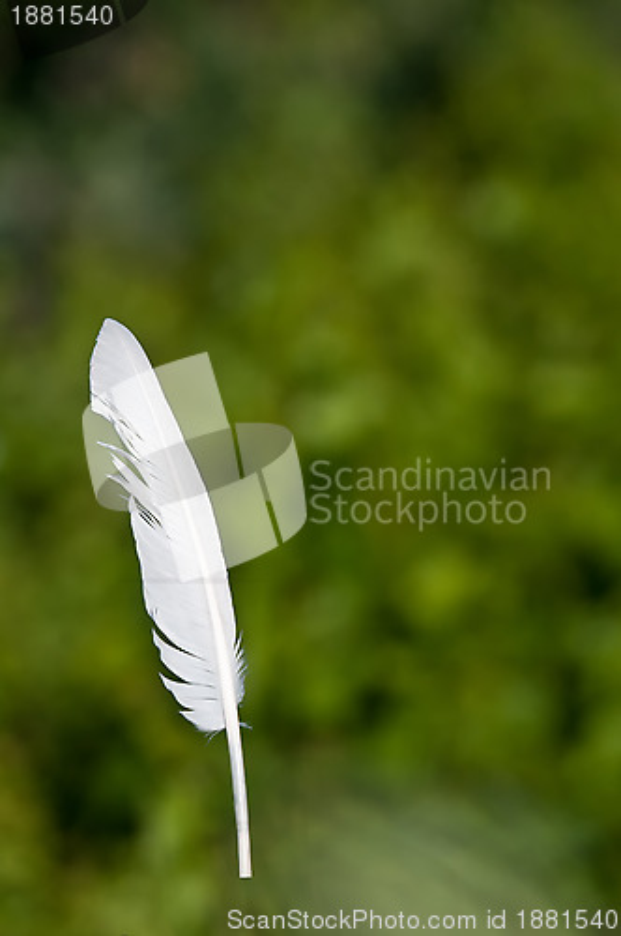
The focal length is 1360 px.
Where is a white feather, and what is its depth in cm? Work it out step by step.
Location: (176, 551)
Endpoints: (109, 319), (251, 873)
Size in the image = sqrt((251 - 109)^2 + (873 - 319)^2) = 572 px
True size ≈ 14.8 cm
Depth = focal length * true size / size in the image = 1360 * 14.8 / 572 = 35.2 cm
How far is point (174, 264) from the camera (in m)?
0.454
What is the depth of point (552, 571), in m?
0.417
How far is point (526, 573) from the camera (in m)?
0.417
